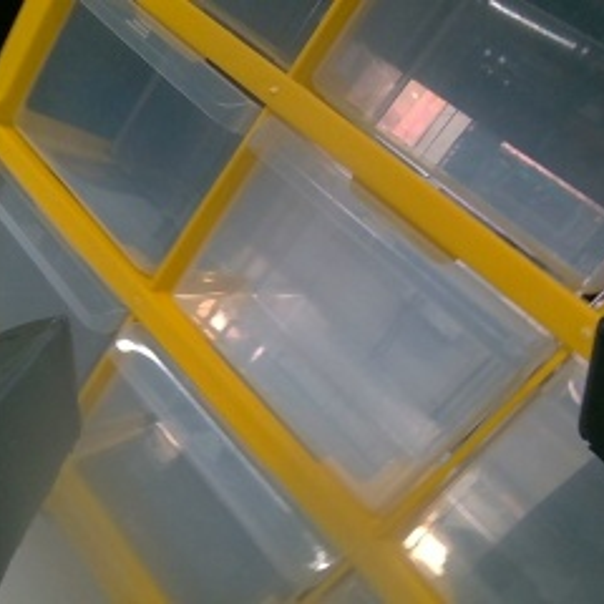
A gripper closing on the organizer needs an opening of about 78 millimeters.
Measured along its longest side, the organizer is about 112 millimeters.
The depth of the organizer is 185 millimeters.
